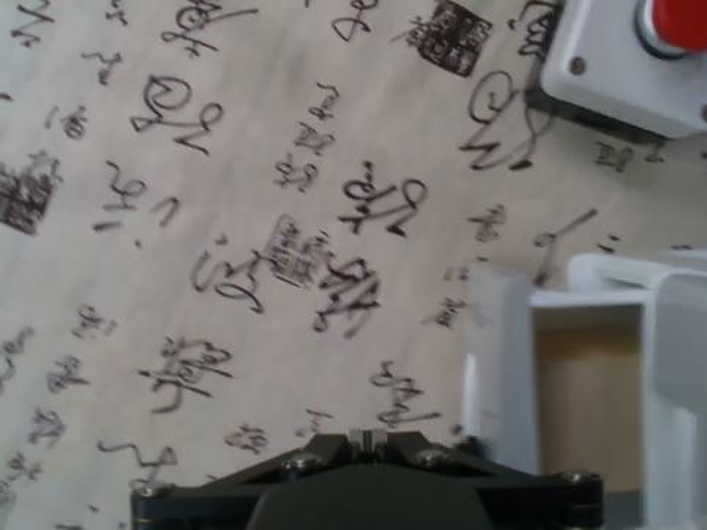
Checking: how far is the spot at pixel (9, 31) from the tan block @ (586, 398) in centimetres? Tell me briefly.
~29.8 centimeters
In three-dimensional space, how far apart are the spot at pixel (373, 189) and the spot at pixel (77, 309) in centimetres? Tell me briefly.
Around 15.1 centimeters.
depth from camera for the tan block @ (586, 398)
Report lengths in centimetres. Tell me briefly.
I'd estimate 24.9 centimeters.
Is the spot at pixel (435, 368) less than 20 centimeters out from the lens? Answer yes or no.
No.
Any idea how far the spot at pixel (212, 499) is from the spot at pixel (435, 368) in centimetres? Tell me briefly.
Estimated: 22.3 centimeters.
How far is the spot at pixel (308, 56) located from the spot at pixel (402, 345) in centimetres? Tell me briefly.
My estimate is 14.5 centimeters.
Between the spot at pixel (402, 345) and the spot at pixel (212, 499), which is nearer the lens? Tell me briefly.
Should be the spot at pixel (212, 499).
